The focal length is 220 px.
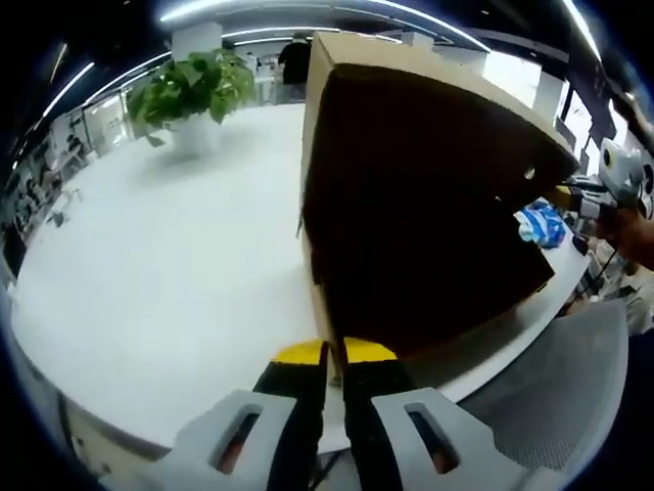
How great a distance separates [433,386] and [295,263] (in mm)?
219

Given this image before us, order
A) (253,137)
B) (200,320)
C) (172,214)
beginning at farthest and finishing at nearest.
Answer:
(253,137) > (172,214) > (200,320)

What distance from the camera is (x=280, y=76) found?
6.963 ft

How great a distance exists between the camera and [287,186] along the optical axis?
38.4cm

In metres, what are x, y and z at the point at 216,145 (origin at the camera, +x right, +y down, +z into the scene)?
(-0.339, -0.279, 0.502)

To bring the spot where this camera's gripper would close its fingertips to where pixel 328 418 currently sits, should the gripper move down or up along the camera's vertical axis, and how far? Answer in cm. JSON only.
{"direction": "down", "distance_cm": 11.0}

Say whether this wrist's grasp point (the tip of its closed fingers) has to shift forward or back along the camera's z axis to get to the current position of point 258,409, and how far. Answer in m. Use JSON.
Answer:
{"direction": "back", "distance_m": 0.074}

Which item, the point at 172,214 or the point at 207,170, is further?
the point at 207,170

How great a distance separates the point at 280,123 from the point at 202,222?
20.67 inches

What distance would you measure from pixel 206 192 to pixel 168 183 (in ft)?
0.497

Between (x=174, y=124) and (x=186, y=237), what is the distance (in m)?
0.334

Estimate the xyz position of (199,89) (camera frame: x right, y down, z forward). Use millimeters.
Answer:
(-299, -340, 313)

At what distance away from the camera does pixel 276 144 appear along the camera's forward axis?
521 millimetres

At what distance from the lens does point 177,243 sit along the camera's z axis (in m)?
0.271

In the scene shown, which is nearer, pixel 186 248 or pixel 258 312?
pixel 258 312

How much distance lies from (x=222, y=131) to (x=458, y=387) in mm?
884

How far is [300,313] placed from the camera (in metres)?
0.224

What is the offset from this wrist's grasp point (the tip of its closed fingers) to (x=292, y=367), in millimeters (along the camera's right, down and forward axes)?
(-16, 3, -43)

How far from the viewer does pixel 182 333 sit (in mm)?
185

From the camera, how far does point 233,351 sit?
0.607 ft

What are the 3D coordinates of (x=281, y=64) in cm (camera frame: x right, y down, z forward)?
(-66.8, -222.5, 194.5)

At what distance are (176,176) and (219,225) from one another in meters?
0.268

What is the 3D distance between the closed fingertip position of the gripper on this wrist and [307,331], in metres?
0.099

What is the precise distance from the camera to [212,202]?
34.2cm

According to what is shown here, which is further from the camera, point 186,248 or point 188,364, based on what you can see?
point 186,248

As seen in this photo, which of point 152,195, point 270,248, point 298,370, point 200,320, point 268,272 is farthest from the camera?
point 152,195

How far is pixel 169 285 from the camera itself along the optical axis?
22.2 cm
